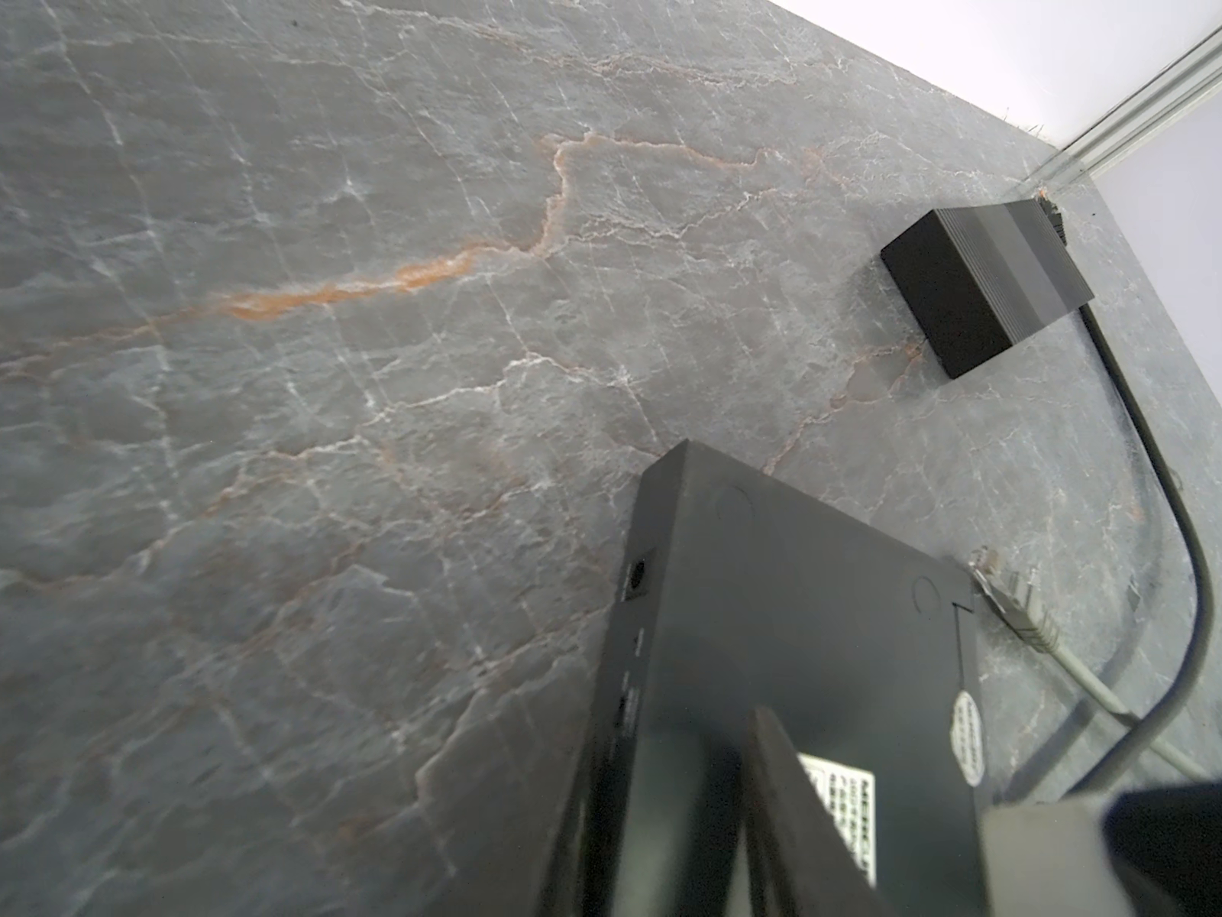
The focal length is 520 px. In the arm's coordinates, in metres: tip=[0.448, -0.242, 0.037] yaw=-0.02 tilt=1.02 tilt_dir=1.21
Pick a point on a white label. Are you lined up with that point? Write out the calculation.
White label: pixel (968, 746)
Where the gripper would land if lowered straight down: (655, 750)
Offset right in the image ~ 0.085 m
Offset up in the image ~ 0.000 m
Image right, in the arm's axes = (cos(yaw), sin(yaw)) = (cos(-0.02), sin(-0.02)) = (1.000, -0.020)
Image up, in the arm's axes = (-sin(yaw), cos(yaw)) = (0.020, 1.000)
Move = offset right * image right + offset up * image up = 0.085 * (1.000, -0.020) + 0.000 * (0.020, 1.000) = (0.085, -0.002) m
Goal = tip + move = (0.448, -0.242) + (0.085, -0.002) = (0.533, -0.244) m
Distance to move = sqrt(0.085**2 + (-0.002)**2) = 0.085 m
Lined up (within 0.02 m)? 0.085 >= 0.02, so no
